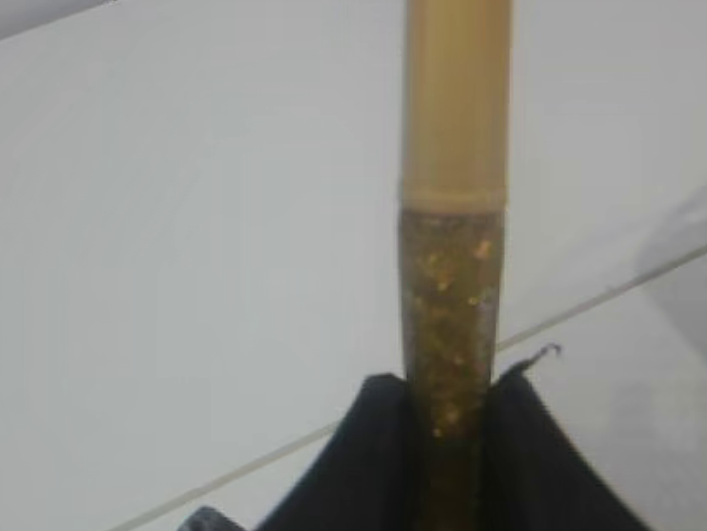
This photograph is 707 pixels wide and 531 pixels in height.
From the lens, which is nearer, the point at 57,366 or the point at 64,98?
the point at 57,366

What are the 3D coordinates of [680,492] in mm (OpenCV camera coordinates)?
(103, 71, 264)

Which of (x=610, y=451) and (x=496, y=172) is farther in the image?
(x=610, y=451)

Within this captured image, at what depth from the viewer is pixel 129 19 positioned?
709 millimetres

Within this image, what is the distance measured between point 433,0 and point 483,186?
0.022 metres

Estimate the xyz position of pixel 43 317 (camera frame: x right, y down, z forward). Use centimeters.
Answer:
(-14.8, 2.4, 42.8)

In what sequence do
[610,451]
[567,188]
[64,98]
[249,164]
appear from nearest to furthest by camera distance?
[610,451]
[567,188]
[249,164]
[64,98]

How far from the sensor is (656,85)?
0.438m

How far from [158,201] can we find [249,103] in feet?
0.328

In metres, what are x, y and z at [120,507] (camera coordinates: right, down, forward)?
(-0.084, 0.087, 0.325)

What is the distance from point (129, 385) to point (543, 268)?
182mm

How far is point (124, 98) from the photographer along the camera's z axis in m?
0.594

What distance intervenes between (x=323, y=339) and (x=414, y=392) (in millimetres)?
256

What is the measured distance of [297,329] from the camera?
14.60 inches

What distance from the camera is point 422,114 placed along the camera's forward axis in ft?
0.315

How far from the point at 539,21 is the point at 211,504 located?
14.26 inches

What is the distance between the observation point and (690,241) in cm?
34.4

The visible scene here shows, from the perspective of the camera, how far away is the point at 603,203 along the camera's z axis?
37.8cm

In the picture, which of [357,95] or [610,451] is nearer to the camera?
[610,451]

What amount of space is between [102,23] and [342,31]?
24.0cm

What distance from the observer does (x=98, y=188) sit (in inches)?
20.11

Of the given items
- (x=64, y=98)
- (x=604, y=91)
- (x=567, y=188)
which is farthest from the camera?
(x=64, y=98)

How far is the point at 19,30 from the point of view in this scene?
2.557ft
